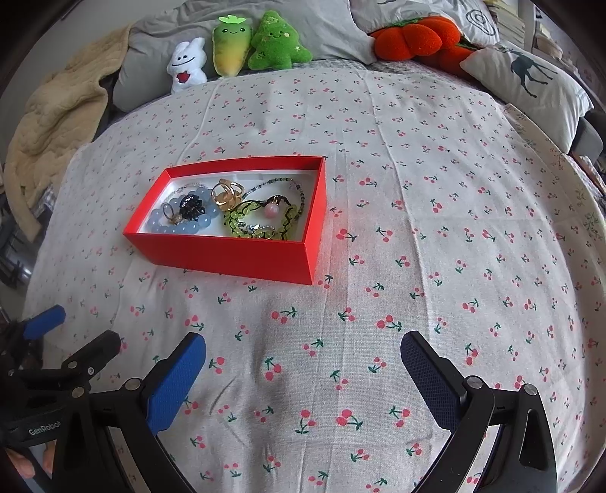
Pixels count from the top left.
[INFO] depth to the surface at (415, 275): 17.8 cm
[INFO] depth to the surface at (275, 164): 19.3 cm
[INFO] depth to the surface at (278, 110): 30.9 cm
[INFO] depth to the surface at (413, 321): 16.0 cm
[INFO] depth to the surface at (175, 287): 19.7 cm
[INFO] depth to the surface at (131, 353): 16.6 cm
